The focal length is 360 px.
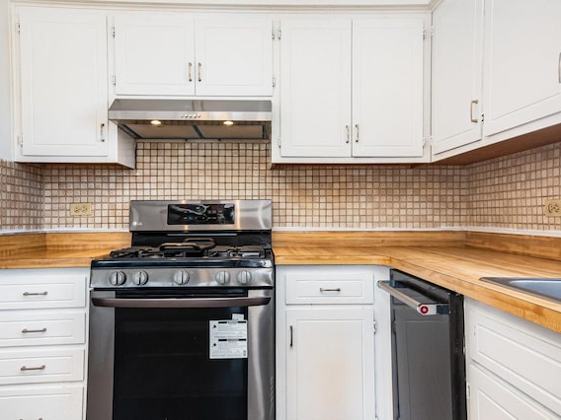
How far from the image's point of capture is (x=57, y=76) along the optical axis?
1815 millimetres

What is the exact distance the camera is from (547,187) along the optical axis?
1.59 meters

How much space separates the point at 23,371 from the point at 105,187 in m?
1.02

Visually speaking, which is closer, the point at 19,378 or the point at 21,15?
the point at 19,378

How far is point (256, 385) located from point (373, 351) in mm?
540

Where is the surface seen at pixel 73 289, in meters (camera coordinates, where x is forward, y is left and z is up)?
(1.55, 0.89, -0.34)

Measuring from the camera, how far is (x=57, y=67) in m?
1.81

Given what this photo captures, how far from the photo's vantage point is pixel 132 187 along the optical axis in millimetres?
2141

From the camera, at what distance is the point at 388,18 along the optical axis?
6.25ft

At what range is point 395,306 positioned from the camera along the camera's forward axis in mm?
1546

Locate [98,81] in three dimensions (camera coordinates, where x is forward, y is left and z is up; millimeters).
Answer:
(1829, 930, 657)

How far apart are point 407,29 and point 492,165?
0.85 m

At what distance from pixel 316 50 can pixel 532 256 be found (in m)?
1.43

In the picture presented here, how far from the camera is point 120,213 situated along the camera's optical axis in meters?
2.13

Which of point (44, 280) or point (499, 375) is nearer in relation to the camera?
point (499, 375)

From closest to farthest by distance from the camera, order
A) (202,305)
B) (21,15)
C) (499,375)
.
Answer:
(499,375) < (202,305) < (21,15)

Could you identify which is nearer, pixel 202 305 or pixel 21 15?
pixel 202 305

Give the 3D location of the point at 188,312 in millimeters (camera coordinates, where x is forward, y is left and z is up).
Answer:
(1521, 390, -431)

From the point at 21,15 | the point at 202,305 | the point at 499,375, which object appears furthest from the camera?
the point at 21,15

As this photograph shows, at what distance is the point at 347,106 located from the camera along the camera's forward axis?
190cm

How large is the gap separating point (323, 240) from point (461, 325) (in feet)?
3.66

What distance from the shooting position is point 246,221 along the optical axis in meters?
2.11

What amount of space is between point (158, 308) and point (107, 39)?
1370mm
